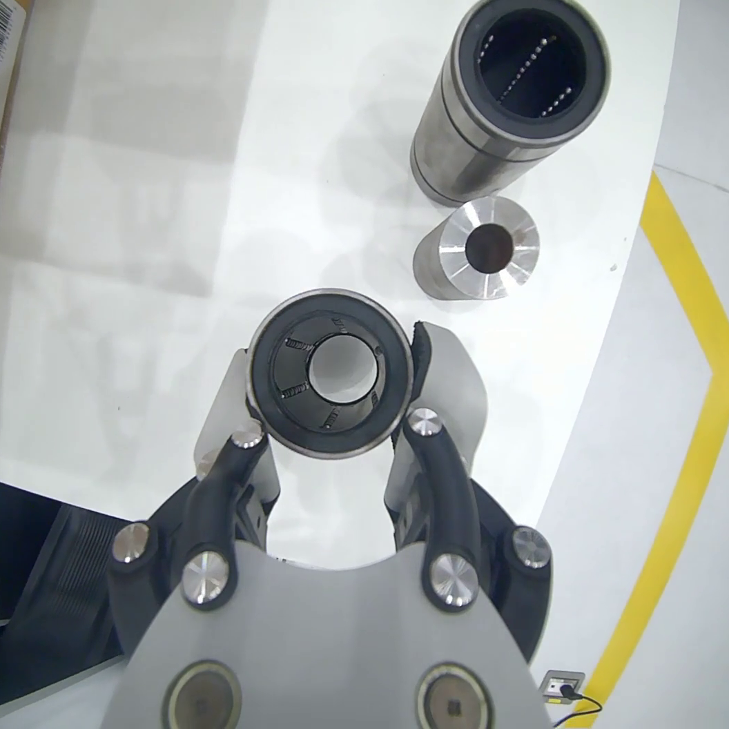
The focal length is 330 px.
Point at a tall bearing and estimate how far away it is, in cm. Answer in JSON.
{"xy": [500, 112], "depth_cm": 9.4}
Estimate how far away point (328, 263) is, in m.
0.171
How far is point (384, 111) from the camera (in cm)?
15.9
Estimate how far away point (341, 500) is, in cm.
18.8
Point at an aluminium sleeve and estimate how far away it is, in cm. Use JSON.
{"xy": [478, 257], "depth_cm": 12.1}
